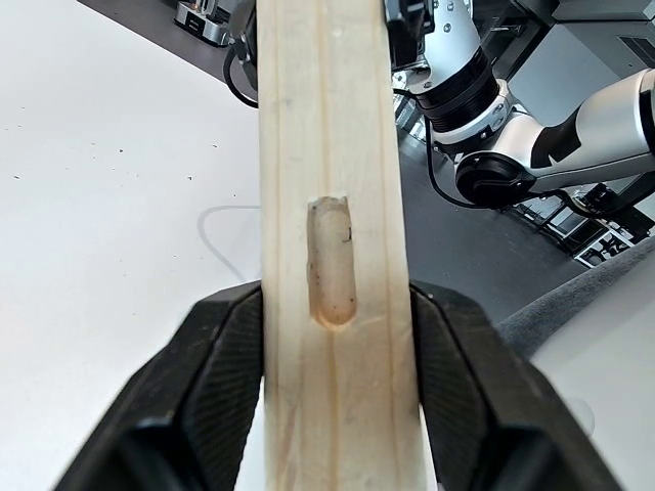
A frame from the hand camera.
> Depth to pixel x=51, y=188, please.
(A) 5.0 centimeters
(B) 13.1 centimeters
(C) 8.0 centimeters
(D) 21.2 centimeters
(D)
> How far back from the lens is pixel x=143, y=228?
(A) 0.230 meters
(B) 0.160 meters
(A)
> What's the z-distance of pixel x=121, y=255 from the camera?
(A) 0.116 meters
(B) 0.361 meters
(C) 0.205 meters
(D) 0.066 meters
(C)
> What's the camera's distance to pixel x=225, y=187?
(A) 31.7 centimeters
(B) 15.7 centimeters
(A)
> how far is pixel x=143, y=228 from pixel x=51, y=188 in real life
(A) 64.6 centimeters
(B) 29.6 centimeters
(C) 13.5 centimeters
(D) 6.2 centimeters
(D)
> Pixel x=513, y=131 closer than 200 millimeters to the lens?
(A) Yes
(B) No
(B)
